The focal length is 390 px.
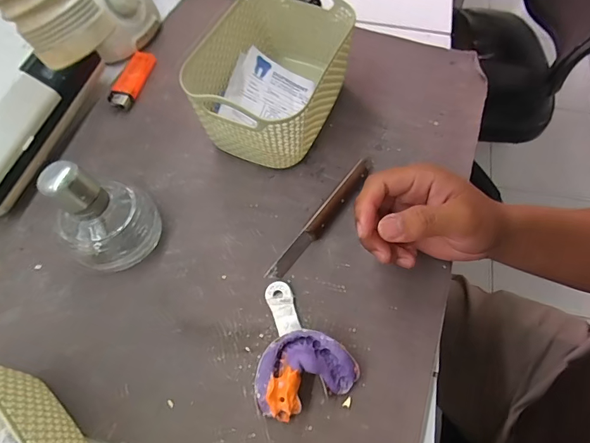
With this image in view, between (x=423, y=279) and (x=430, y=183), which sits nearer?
(x=430, y=183)

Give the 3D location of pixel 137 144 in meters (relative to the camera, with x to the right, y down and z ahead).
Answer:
(-0.158, -0.077, 0.405)

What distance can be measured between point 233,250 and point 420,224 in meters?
0.17

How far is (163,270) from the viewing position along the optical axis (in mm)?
343

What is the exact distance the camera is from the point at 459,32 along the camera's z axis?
1042 mm

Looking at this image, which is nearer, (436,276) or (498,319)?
(436,276)

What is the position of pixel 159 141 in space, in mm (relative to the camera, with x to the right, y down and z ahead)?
(-138, -82, 410)

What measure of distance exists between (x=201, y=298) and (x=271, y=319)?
0.201 feet

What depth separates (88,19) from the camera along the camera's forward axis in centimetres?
30.7

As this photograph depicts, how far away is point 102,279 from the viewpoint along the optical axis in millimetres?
341

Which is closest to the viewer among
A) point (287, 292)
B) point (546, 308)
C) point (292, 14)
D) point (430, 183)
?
point (430, 183)

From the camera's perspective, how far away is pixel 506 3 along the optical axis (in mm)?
1991

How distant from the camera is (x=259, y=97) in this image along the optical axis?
38.9cm

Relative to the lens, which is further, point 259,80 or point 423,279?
point 259,80

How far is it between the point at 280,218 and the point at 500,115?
0.76 metres

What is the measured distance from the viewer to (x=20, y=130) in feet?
1.18

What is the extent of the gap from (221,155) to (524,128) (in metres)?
0.81

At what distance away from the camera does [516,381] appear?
1.507 feet

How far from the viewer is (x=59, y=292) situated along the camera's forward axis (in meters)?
0.34

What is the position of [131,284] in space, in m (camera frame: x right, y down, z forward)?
(-0.137, 0.053, 0.339)

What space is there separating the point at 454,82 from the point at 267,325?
33.1cm

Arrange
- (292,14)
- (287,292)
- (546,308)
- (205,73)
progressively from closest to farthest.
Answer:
1. (287,292)
2. (205,73)
3. (292,14)
4. (546,308)

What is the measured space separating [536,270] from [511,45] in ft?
3.44
